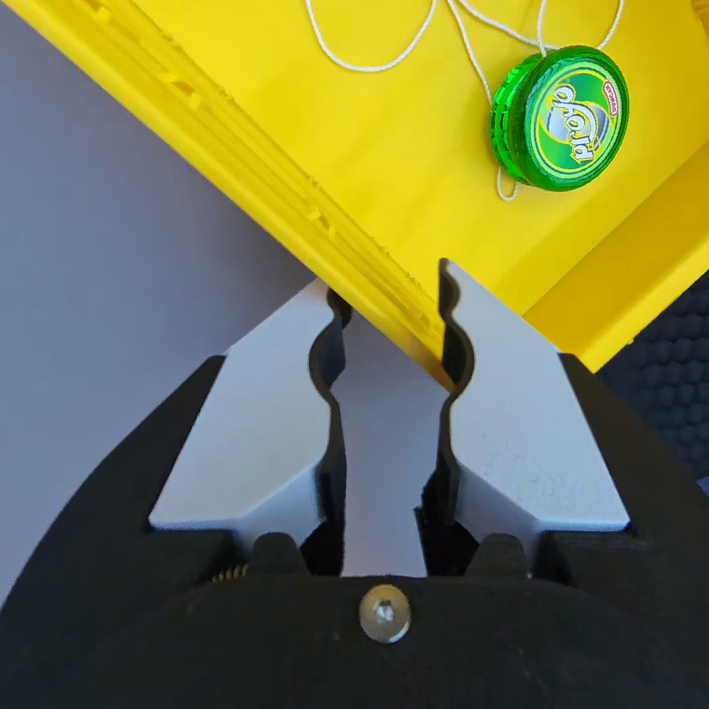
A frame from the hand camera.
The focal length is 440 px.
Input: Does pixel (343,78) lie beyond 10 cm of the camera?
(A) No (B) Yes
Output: B
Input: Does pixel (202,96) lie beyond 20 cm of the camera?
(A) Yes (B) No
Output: B
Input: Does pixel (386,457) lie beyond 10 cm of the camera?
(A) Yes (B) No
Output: A
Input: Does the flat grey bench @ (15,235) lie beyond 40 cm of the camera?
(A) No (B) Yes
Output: A
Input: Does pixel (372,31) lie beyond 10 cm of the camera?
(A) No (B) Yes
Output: B
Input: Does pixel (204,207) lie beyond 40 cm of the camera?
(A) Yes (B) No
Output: B
